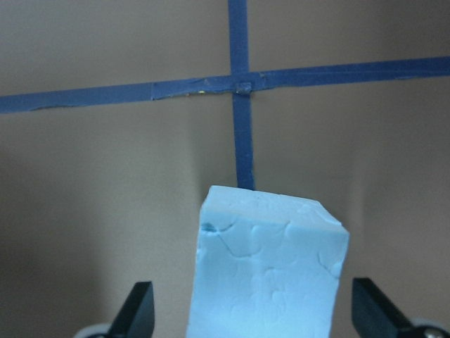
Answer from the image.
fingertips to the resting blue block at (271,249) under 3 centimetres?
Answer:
no
